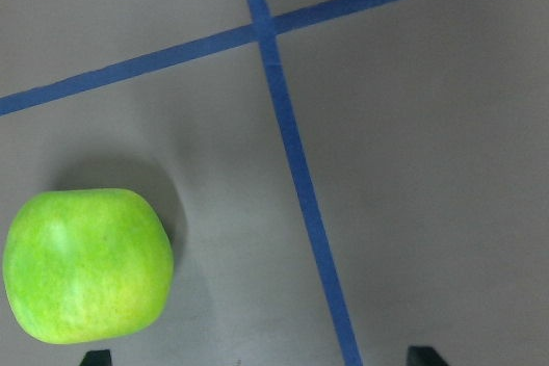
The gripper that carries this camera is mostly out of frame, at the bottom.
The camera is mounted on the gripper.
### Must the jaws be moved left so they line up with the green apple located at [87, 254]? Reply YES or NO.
YES

